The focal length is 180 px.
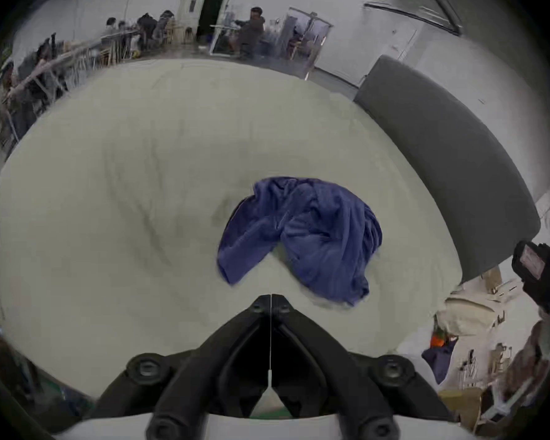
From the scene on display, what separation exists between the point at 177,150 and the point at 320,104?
0.656 m

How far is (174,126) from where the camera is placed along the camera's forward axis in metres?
0.319

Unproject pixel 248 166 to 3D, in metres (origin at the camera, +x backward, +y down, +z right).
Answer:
(-0.326, -0.103, -0.051)

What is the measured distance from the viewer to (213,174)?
0.292 meters

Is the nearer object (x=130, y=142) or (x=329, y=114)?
(x=130, y=142)

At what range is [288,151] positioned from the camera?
1.287ft

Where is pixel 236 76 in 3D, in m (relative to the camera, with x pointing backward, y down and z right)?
(-0.566, -0.598, -0.157)

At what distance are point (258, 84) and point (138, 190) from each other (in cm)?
62.3

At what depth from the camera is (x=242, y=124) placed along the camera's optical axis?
39.1 cm

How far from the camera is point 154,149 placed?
274 mm

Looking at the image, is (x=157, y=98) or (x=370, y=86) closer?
(x=157, y=98)

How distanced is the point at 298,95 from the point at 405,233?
669 millimetres

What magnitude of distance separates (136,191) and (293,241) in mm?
271

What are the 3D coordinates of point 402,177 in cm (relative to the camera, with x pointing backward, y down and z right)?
(-59.7, -17.5, 53.2)

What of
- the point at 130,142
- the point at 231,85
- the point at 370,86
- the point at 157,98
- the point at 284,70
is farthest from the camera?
the point at 284,70

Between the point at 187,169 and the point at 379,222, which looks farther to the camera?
the point at 379,222

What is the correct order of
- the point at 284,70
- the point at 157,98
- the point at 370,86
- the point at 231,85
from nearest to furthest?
the point at 157,98, the point at 231,85, the point at 370,86, the point at 284,70

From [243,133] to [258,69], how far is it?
2.351ft

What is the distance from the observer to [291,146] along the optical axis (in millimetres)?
405

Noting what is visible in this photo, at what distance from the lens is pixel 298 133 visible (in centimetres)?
45.0

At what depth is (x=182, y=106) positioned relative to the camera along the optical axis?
36.3 centimetres

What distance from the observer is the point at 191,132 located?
324 millimetres

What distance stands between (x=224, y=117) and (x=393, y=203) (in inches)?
21.03
